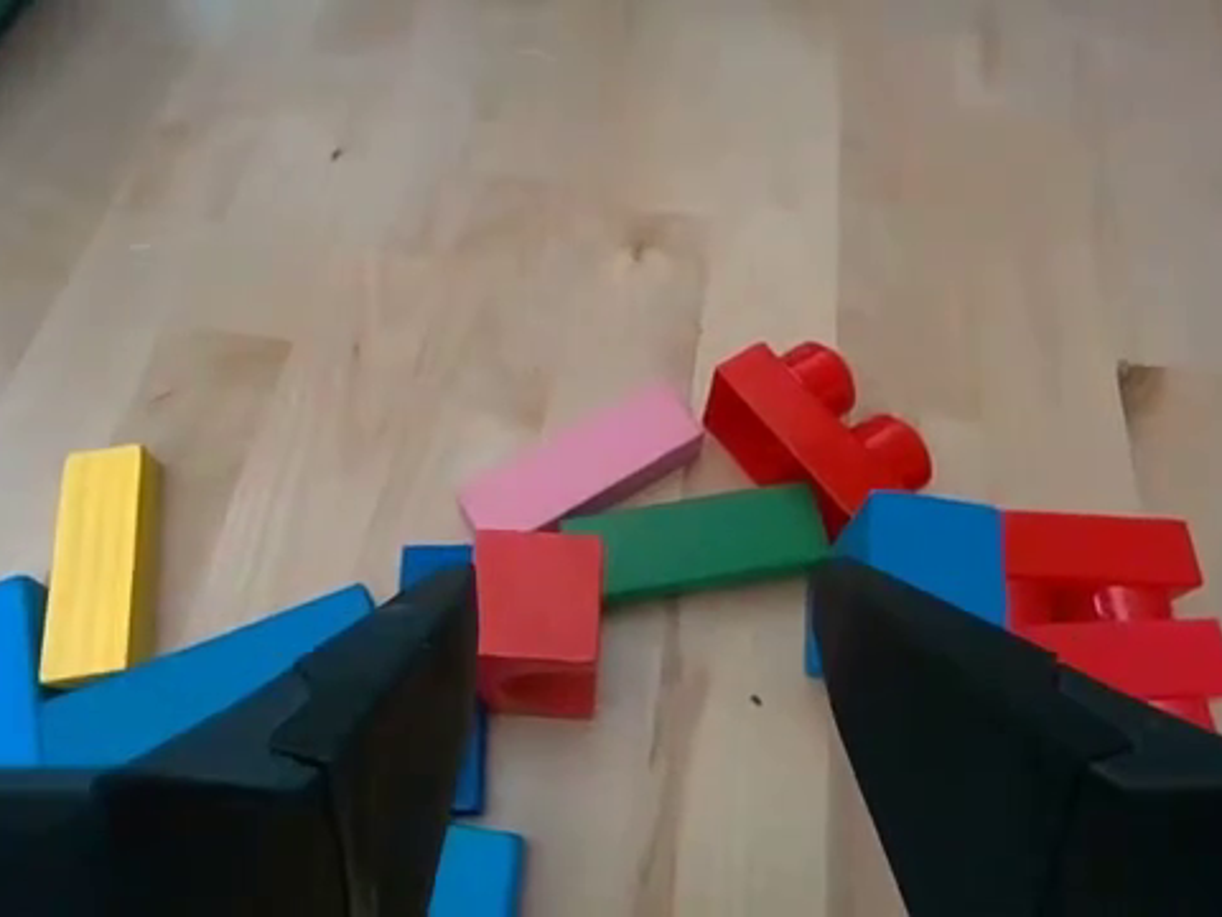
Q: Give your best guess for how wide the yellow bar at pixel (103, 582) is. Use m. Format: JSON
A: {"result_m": 0.028}
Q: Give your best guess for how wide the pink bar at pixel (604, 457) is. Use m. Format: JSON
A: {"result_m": 0.026}
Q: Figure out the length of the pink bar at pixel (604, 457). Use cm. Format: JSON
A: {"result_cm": 7.5}
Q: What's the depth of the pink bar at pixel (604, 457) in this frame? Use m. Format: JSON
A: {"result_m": 0.250}
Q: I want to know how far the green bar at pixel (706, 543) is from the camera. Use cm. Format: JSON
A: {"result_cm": 23.4}
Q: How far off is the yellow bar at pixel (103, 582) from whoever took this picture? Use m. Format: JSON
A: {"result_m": 0.234}
